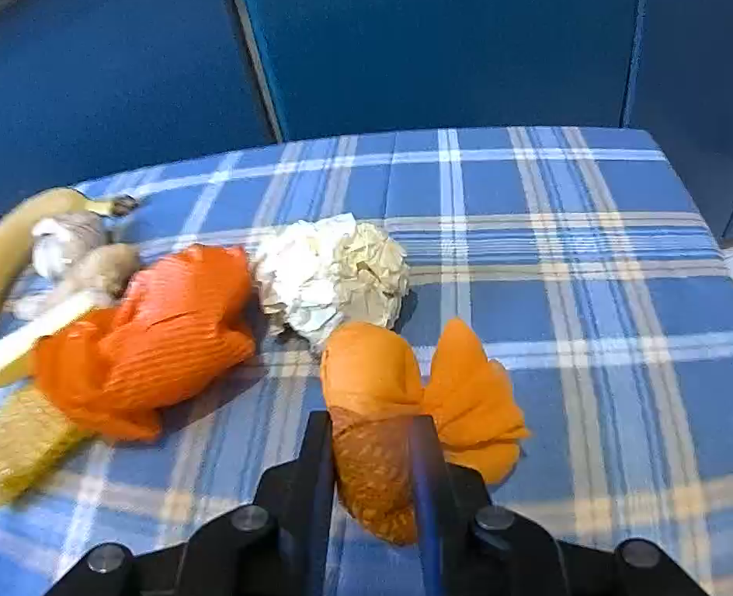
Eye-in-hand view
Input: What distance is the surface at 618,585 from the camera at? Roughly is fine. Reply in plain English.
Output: Maybe 6 cm.
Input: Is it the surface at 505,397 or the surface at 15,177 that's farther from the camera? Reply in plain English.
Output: The surface at 15,177.
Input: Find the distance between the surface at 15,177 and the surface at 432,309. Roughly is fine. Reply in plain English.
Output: Roughly 54 cm in a straight line.
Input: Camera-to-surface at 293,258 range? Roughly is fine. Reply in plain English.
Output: That's 18 cm.
